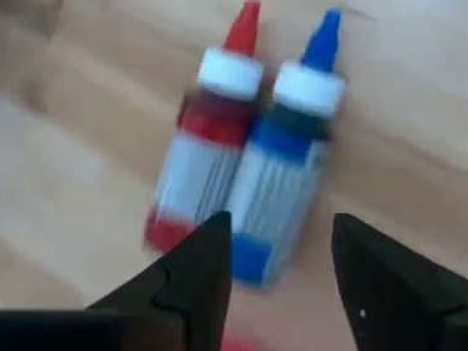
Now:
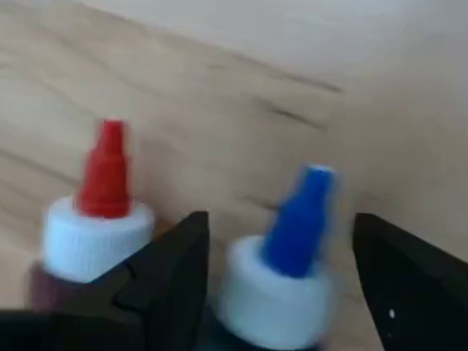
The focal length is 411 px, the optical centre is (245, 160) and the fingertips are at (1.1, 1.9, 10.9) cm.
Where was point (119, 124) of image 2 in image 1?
[257, 5]
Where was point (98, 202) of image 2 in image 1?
[240, 47]
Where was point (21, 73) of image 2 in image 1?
out of view
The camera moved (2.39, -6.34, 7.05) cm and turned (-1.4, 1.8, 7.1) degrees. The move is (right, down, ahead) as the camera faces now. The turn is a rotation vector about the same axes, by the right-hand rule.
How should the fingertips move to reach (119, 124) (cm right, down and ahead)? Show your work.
Match in image 1: (257, 5)
Lens distortion: small
Corrected for the turn = (257, 5) rotated by (1.4, -1.8, -7.1) degrees = (224, -6)
Shift in y = -6 − 124 = -130 px
Pixels from centre = -6 − 160 = -166 px
Depth = (focal length × move down − pixels from centre × move ahead) / shift = (411 × (-6.34) − (-166) × 7.05) / (-130) = (-2605.74 − (-1170.3)) / (-130) = -1435.44 / (-130) = 11.0 cm
Right of the camera = (x − centre x) × depth / focal length = (119 − 245) × 11.0 / 411 = -3.4 cm
Down from the camera = (y − centre y) × depth / focal length = (124 − 160) × 11.0 / 411 = -1.0 cm
Offset = (right, down, depth) − fingertips = (-3.4, -1.0, 11.0) − (1.1, 1.9, 10.9) = (-4.5, -2.9, 0.1) cm
Would closing now pinch that exact spot? no
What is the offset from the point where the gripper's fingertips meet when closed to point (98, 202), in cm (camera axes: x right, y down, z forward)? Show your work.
Match in image 1: (240, 47)
Lens distortion: small
Corrected for the turn = (240, 47) rotated by (1.4, -1.8, -7.1) degrees = (212, 38)
Shift in y = 38 − 202 = -164 px
Pixels from centre = 38 − 160 = -122 px
Depth = (focal length × move down − pixels from centre × move ahead) / shift = (411 × (-6.34) − (-122) × 7.05) / (-164) = (-2605.74 − (-860.1)) / (-164) = -1745.64 / (-164) = 10.6 cm
Right of the camera = (x − centre x) × depth / focal length = (98 − 245) × 10.6 / 411 = -3.8 cm
Down from the camera = (y − centre y) × depth / focal length = (202 − 160) × 10.6 / 411 = 1.1 cm
Offset = (right, down, depth) − fingertips = (-3.8, 1.1, 10.6) − (1.1, 1.9, 10.9) = (-4.9, -0.8, -0.3) cm
Would closing now pinch that exact spot? maybe
